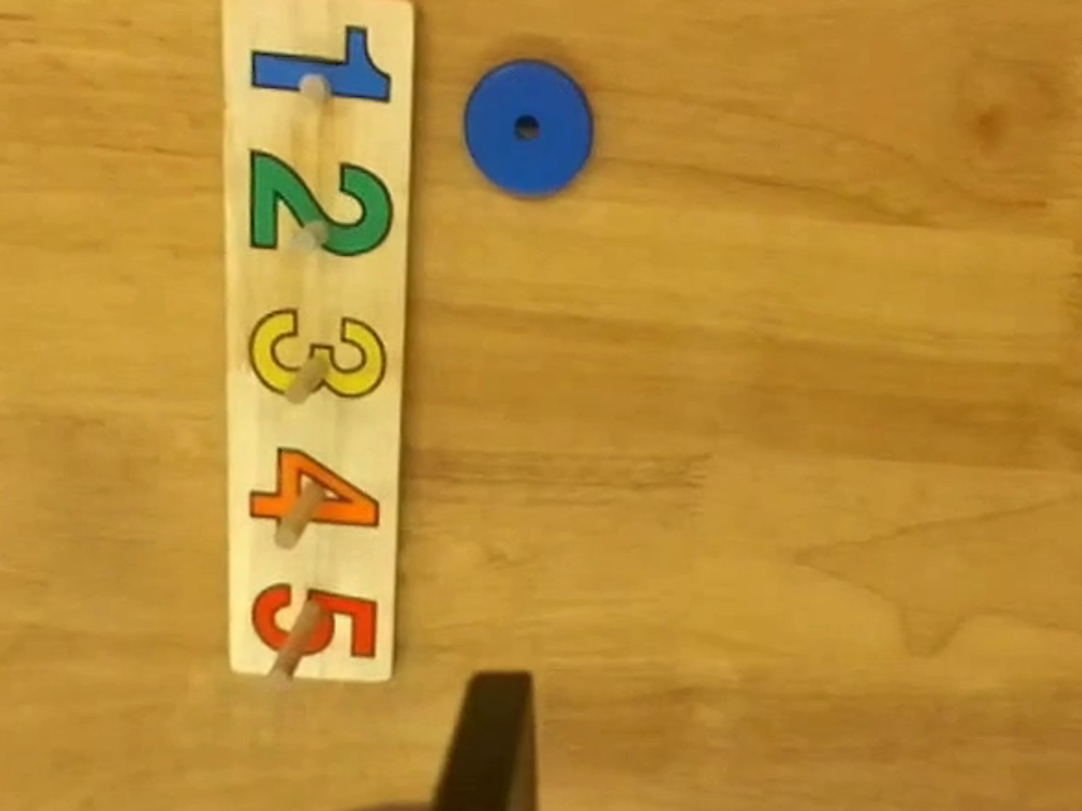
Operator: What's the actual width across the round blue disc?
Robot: 39 mm
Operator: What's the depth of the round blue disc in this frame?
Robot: 412 mm
